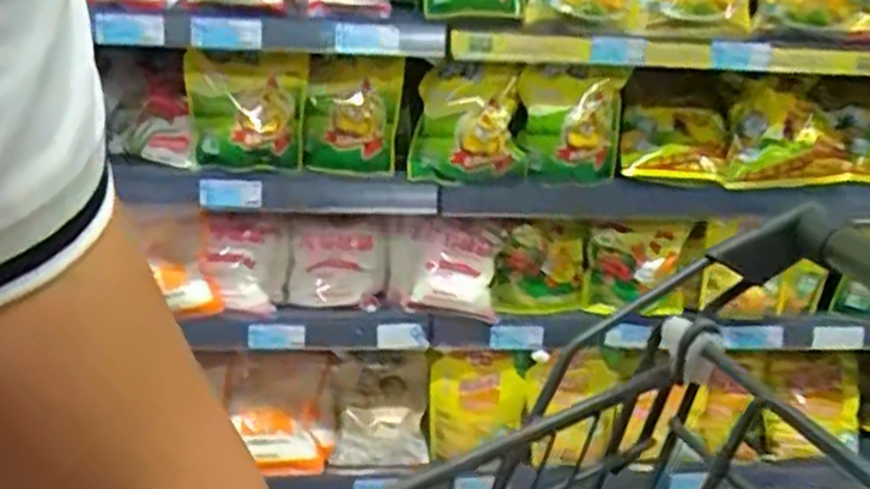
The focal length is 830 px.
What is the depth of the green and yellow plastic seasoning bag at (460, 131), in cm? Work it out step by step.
Edges: (465, 63), (465, 183)
True size ≈ 16.7 cm
Apparent size = 183 - 63 = 120 px
Depth = focal length * true size / apparent size = 830 * 16.7 / 120 = 115.5 cm
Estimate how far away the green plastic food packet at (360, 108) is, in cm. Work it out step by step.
Edges: (354, 55), (354, 175)
True size ≈ 16.3 cm
Apparent size = 175 - 55 = 120 px
Depth = focal length * true size / apparent size = 830 * 16.3 / 120 = 112.7 cm
